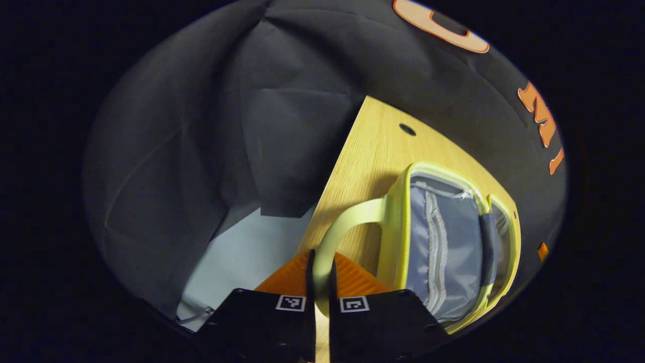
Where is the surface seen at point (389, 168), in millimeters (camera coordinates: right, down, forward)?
(112, -26, 253)

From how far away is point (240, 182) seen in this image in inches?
23.83

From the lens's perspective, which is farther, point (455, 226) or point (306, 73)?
point (306, 73)

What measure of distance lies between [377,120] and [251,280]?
905mm

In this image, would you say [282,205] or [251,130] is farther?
[282,205]

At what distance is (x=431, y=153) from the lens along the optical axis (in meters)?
0.34

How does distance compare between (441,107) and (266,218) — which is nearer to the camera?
(441,107)

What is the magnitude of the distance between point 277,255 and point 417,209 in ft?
2.45

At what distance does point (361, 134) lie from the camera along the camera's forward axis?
29.7cm

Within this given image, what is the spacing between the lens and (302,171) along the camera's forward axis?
65.1 centimetres

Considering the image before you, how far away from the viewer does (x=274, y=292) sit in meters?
0.07

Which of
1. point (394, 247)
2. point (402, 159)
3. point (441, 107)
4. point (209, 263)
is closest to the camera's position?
point (394, 247)

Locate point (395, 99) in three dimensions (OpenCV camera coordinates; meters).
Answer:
(0.238, -0.306, 0.425)

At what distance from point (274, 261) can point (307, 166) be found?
55.7 cm

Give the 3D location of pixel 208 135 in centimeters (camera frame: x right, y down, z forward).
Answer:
(-33.7, -15.5, 36.8)

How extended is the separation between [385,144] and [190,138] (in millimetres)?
487

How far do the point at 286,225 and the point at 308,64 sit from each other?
0.82 m

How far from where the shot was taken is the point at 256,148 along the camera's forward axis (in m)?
0.53

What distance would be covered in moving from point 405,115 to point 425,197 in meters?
0.40

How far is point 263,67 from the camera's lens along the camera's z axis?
32.2 cm

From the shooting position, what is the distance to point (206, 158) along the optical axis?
1.328 ft

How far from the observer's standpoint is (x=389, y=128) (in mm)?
350

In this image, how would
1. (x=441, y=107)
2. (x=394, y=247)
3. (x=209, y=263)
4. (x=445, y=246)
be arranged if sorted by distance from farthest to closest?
(x=209, y=263) → (x=441, y=107) → (x=445, y=246) → (x=394, y=247)
